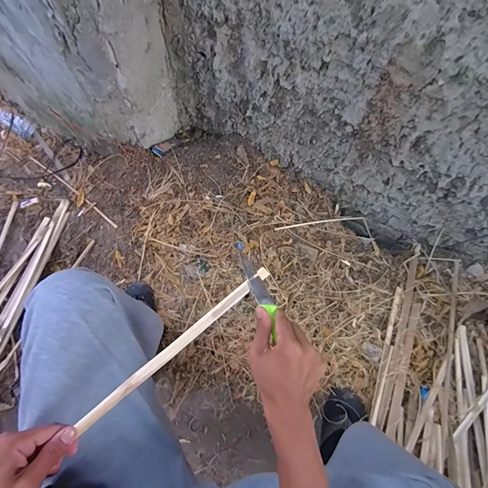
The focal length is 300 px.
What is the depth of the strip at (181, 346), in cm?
39.1
